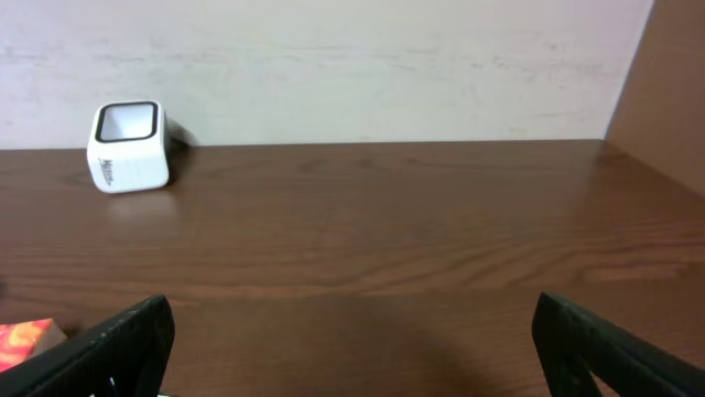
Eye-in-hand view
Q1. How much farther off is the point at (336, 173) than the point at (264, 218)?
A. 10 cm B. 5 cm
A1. A. 10 cm

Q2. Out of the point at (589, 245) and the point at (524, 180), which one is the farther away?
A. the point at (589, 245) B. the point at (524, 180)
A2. B. the point at (524, 180)

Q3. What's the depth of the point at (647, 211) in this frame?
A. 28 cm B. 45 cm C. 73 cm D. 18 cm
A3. B. 45 cm

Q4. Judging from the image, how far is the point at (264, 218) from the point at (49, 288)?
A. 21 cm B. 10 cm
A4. A. 21 cm

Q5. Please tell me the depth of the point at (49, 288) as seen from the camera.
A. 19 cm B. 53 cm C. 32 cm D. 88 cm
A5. C. 32 cm

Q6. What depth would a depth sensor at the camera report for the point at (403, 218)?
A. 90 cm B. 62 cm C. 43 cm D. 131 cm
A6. C. 43 cm

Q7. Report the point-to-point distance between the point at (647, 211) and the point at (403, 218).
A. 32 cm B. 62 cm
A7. A. 32 cm

